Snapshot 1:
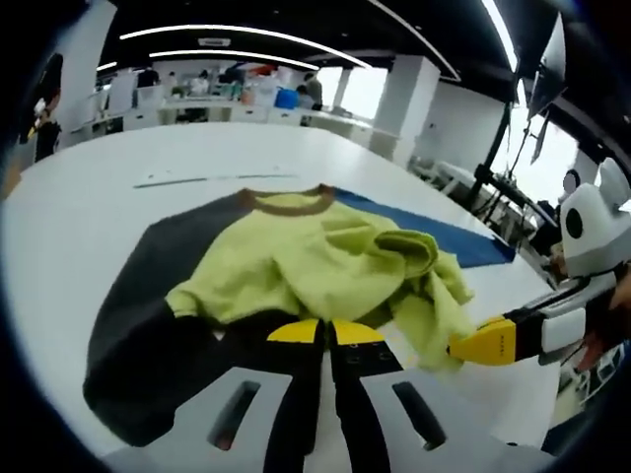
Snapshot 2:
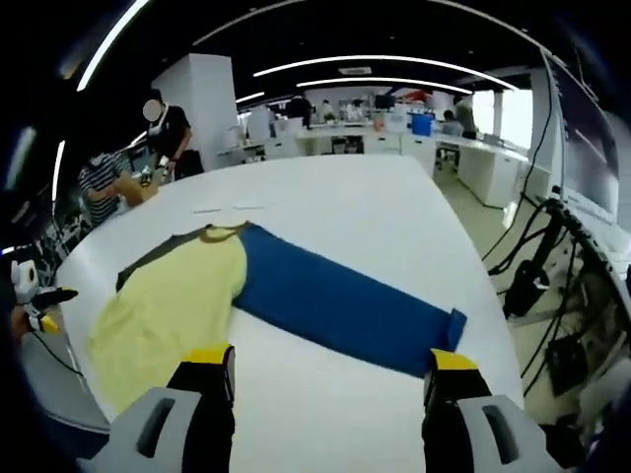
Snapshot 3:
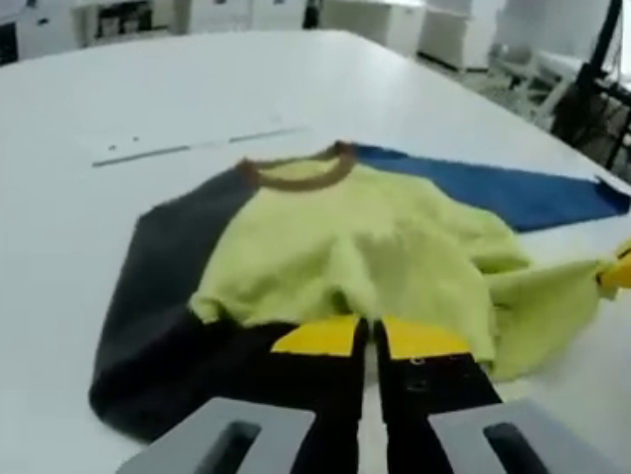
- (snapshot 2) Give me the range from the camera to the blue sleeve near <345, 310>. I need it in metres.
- about 0.22m
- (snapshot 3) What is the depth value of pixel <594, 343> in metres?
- about 0.23m
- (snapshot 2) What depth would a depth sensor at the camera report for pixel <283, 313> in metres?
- about 0.23m
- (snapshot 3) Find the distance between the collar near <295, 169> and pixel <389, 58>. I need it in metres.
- about 0.60m
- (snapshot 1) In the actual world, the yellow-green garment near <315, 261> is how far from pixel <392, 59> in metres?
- about 5.13m
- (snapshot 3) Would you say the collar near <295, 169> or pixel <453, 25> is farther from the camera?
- pixel <453, 25>
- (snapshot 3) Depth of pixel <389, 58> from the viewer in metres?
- about 0.81m
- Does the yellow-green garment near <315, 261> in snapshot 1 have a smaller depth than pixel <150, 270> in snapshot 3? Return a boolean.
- true
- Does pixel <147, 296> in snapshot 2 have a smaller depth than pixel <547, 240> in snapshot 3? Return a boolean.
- true
